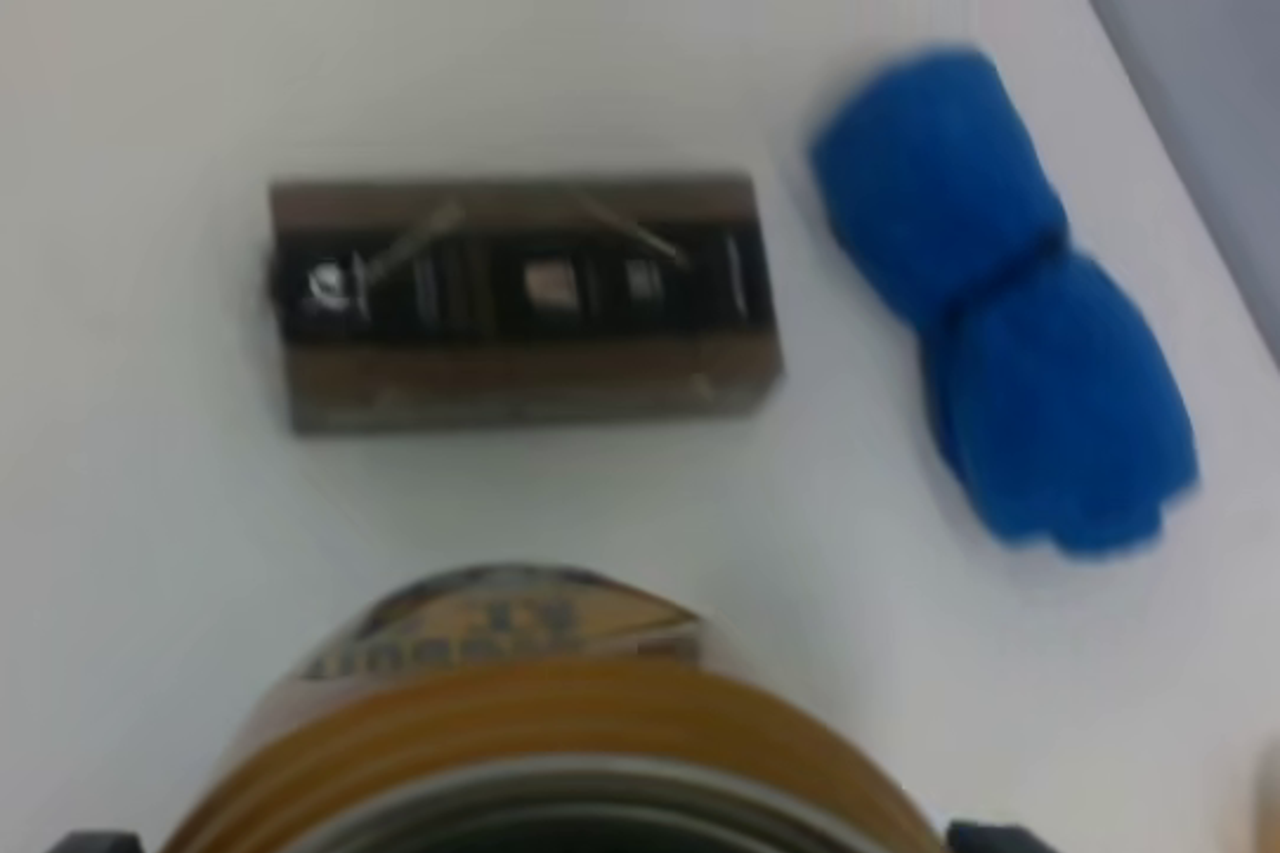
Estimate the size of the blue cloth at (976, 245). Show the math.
Actual size ≈ 16.4 cm
Endpoints: (892, 69), (1121, 548)
Size in pixels = sqrt((1121 - 892)^2 + (548 - 69)^2) = 531 px
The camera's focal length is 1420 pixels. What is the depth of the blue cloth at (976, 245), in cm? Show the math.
Depth = focal length * actual size / size in pixels = 1420 * 16.4 / 531 = 43.9 cm
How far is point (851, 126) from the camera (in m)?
0.457
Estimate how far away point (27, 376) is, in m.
0.432
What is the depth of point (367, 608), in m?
0.429
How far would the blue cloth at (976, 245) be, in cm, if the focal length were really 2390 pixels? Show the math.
Depth = focal length * actual size / size in pixels = 2390 * 16.4 / 531 = 73.8 cm
